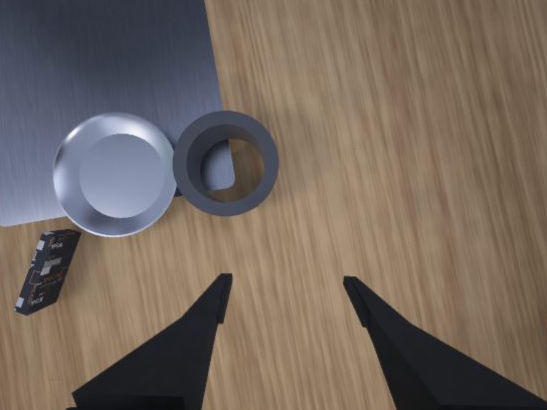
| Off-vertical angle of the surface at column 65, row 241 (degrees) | 0 deg |
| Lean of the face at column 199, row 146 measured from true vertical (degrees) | 0 deg |
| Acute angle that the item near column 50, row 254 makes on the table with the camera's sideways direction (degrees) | 71 deg |
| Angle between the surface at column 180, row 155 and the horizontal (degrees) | 0 deg |
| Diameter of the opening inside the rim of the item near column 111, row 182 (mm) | 136 mm |
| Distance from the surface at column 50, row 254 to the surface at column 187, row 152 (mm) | 178 mm |
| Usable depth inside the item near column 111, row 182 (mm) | 12 mm |
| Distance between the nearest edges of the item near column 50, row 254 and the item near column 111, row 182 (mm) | 13 mm |
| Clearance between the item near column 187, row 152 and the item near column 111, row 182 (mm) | 7 mm |
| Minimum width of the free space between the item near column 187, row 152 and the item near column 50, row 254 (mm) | 139 mm |
